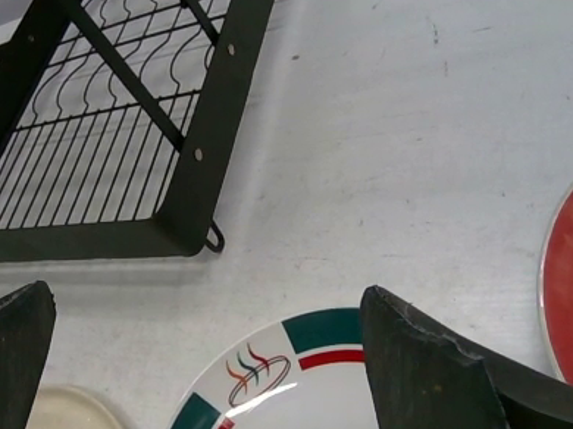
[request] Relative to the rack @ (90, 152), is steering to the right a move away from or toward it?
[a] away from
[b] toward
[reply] [a] away from
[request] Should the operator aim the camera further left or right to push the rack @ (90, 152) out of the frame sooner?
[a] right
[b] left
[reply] [a] right
